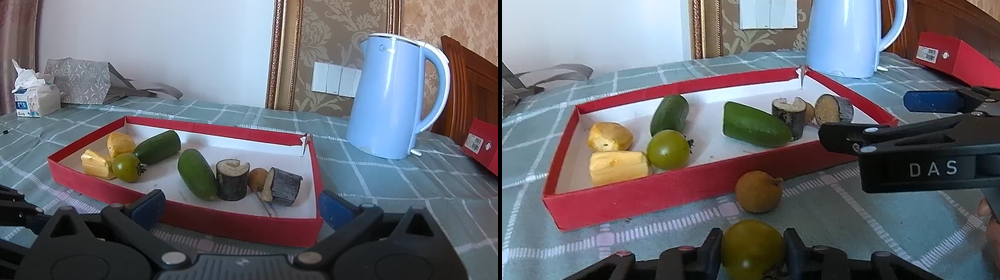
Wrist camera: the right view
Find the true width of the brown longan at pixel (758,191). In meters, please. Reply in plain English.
I'd say 0.033 metres.
